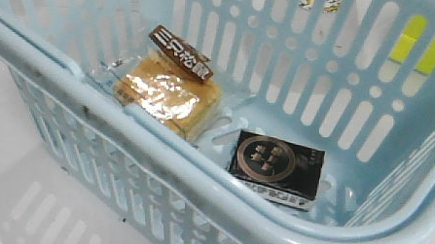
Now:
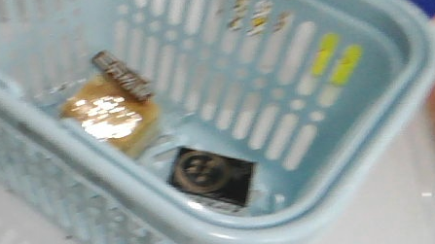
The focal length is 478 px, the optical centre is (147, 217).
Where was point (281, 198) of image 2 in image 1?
[354, 193]
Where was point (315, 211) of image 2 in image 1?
[415, 224]
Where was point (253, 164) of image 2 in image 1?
[322, 154]
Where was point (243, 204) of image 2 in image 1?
[310, 197]
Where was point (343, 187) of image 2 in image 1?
out of view
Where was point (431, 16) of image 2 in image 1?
out of view
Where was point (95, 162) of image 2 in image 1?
[166, 154]
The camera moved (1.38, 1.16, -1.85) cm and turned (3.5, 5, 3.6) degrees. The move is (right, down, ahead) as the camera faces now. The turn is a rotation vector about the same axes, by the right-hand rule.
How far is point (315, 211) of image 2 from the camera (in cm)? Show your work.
Match in image 1: (415, 224)
Lens distortion: small
Without the rotation = (415, 224) rotated by (-3.5, -5, -3.6) degrees = (364, 237)
Shift in x = 364 − 315 = 49 px
Pixels from centre = 364 − 147 = 217 px
Depth = (focal length × move right − pixels from centre × move ahead) / shift = (478 × 1.38 − 217 × (-1.85)) / 49 = (659.64 − (-401.45)) / 49 = 1061.09 / 49 = 21.7 cm
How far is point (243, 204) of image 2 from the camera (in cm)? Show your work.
Match in image 1: (310, 197)
Lens distortion: small
Without the rotation = (310, 197) rotated by (-3.5, -5, -3.6) degrees = (264, 218)
Shift in x = 264 − 243 = 21 px
Pixels from centre = 264 − 147 = 117 px
Depth = (focal length × move right − pixels from centre × move ahead) / shift = (478 × 1.38 − 117 × (-1.85)) / 21 = (659.64 − (-216.45)) / 21 = 876.09 / 21 = 41.7 cm
